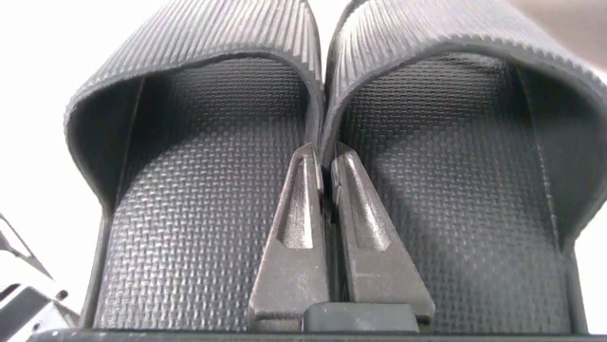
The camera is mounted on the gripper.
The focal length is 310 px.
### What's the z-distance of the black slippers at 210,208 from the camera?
190 millimetres

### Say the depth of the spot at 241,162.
210 millimetres

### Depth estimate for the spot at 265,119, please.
224 millimetres

